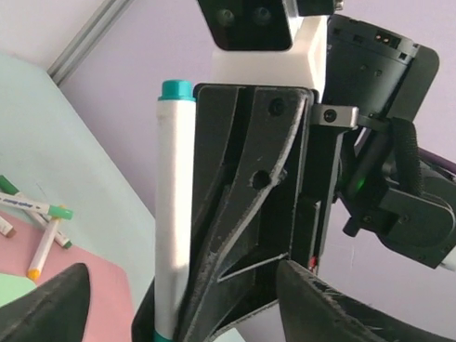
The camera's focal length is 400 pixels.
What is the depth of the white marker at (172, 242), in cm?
13.7
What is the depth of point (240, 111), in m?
0.181
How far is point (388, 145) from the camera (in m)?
0.251
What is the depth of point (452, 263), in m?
0.277
